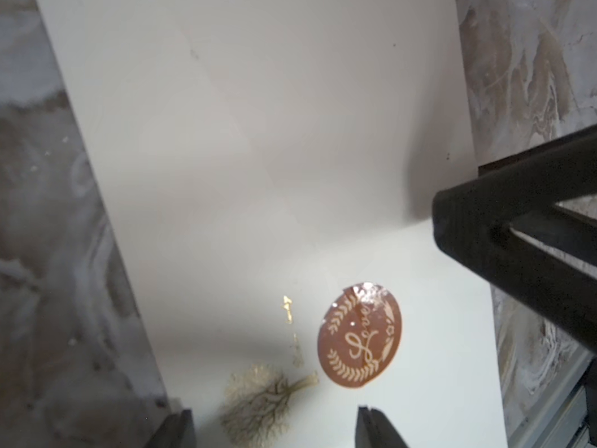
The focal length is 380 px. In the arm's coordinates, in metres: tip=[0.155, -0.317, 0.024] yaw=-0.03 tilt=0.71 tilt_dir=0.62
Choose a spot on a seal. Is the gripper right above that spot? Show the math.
Seal: at (361, 334)
Going straight down, the gripper lands at: (250, 406)
Error right in the picture ≈ 0.041 m
Error up in the picture ≈ 0.012 m
Picture right, in the arm's axes = (cos(yaw), sin(yaw)) = (cos(-0.03), sin(-0.03)) = (1.000, -0.030)
Picture up, in the arm's axes = (-sin(yaw), cos(yaw)) = (0.030, 1.000)
Move = error right * picture right + error up * picture up = 0.041 * (1.000, -0.030) + 0.012 * (0.030, 1.000) = (0.041, 0.011) m
New position = tip + move = (0.155, -0.317) + (0.041, 0.011) = (0.196, -0.306) m
Length of the move = sqrt(0.041^2 + 0.011^2) = 0.042 m
Lined up (within 0.02 m)? 0.042 >= 0.02, so no
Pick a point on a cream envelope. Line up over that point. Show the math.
Cream envelope: at (256, 98)
Going straight down, the gripper lands at: (250, 406)
Error right in the picture ≈ 0.001 m
Error up in the picture ≈ 0.079 m
Picture right, in the arm's axes = (cos(yaw), sin(yaw)) = (cos(-0.03), sin(-0.03)) = (1.000, -0.030)
Picture up, in the arm's axes = (-sin(yaw), cos(yaw)) = (0.030, 1.000)
Move = error right * picture right + error up * picture up = 0.001 * (1.000, -0.030) + 0.079 * (0.030, 1.000) = (0.003, 0.079) m
New position = tip + move = (0.155, -0.317) + (0.003, 0.079) = (0.158, -0.238) m
Length of the move = sqrt(0.003^2 + 0.079^2) = 0.079 m
Already lined up (within 0.02 m)? 0.079 >= 0.02, so no
